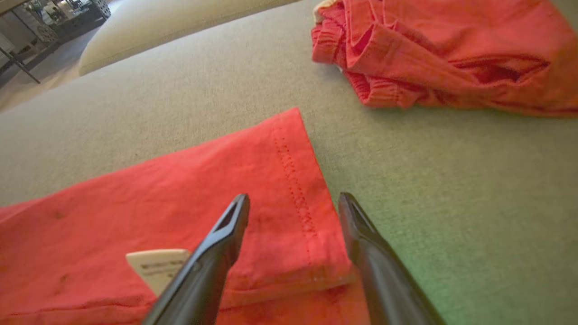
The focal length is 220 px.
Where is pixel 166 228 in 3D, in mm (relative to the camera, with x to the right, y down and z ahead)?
(-66, 26, 119)

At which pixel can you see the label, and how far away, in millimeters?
(157, 266), 88 millimeters

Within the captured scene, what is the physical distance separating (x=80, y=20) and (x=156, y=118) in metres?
2.999

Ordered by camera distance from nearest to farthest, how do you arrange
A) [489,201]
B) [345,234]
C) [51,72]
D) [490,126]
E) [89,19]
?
[345,234] < [489,201] < [490,126] < [51,72] < [89,19]

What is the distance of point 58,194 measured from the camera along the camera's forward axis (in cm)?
14.0

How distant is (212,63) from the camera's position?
23.4cm

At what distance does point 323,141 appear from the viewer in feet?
0.495

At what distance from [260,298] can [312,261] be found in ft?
0.094

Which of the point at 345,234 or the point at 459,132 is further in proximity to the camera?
the point at 459,132

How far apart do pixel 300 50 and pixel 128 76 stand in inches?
8.38

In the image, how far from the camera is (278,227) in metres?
0.109

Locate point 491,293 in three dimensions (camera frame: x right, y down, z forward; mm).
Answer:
(93, 52, 99)

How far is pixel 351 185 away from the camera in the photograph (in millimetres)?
133

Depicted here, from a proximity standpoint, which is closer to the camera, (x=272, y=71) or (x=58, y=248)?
(x=58, y=248)

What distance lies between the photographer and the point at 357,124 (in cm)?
15.3

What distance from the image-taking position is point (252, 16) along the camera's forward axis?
31.0cm

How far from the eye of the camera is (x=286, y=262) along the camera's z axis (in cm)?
9.8
